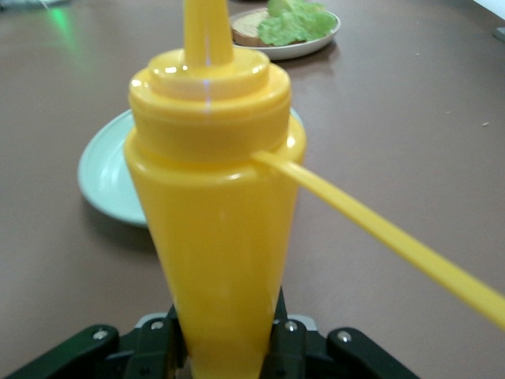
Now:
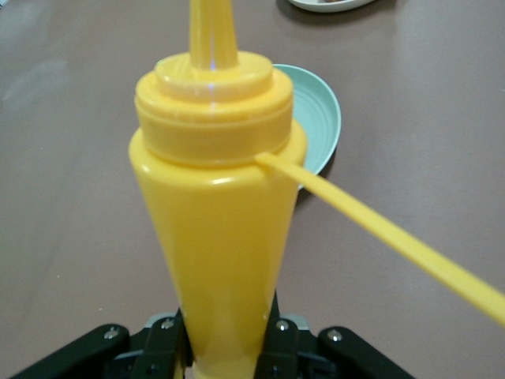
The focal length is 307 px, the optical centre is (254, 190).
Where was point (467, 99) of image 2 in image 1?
[425, 116]
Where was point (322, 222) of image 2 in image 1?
[302, 240]
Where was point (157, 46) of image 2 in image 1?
[79, 84]
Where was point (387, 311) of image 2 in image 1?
[430, 352]
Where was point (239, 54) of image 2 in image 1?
moved
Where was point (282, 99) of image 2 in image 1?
moved
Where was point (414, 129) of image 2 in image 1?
[384, 140]
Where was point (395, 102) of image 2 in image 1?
[356, 120]
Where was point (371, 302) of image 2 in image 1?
[401, 342]
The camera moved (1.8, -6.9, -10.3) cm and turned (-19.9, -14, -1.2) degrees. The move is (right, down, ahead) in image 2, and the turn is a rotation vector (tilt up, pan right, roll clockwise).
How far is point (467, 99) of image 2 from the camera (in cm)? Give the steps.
In image 1: (425, 116)
Lens distortion: small
Without the rotation = (425, 116) rotated by (19.9, 14, 1.2) degrees = (595, -41)
Disparity in y = -41 - 99 = -140 px
Pixels from centre = -41 - 190 = -231 px
Depth = (focal length · move down - pixels from centre · move ahead) / disparity = (307 · (-6.9) - (-231) · (-10.3)) / (-140) = (-2118.3 - 2379.3) / (-140) = -4497.6 / (-140) = 32.1 cm
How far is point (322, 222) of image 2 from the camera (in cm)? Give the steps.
In image 1: (302, 240)
Lens distortion: small
Without the rotation = (302, 240) rotated by (19.9, 14, 1.2) degrees = (385, 133)
Disparity in y = 133 - 222 = -89 px
Pixels from centre = 133 - 190 = -57 px
Depth = (focal length · move down - pixels from centre · move ahead) / disparity = (307 · (-6.9) - (-57) · (-10.3)) / (-89) = (-2118.3 - 587.1) / (-89) = -2705.4 / (-89) = 30.4 cm
